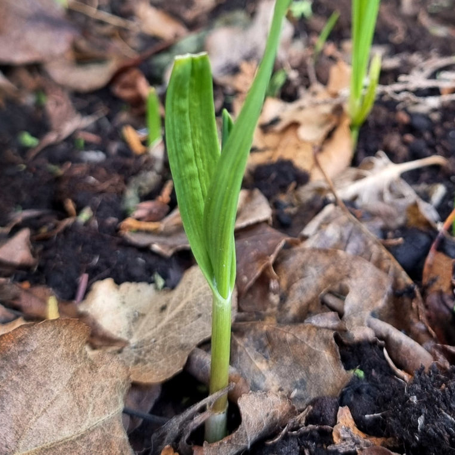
How far does the plant stem @ (219,366) sit from the green seedling leaf @ (193,148)?
(A) 166 mm (B) 52 mm (C) 93 mm
Answer: (B) 52 mm
How far does the surface at (147,254) sit from the fallen leaf @ (153,323)?
(A) 31 mm (B) 50 mm (C) 82 mm
Answer: (A) 31 mm
How far does the surface at (118,253) sit from the surface at (90,205) in mm?
Answer: 27 mm
